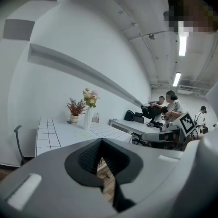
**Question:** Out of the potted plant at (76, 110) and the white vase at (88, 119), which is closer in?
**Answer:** The white vase is closest.

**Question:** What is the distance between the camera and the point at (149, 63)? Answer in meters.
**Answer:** I'd estimate 2.142 m.

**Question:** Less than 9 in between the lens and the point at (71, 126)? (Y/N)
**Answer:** N.

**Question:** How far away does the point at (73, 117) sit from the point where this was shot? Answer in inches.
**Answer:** The depth is 24.6 in.

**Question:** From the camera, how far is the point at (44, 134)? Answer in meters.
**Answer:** I'd estimate 0.268 m.

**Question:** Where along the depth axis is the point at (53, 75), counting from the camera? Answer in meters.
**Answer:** 0.542 m.

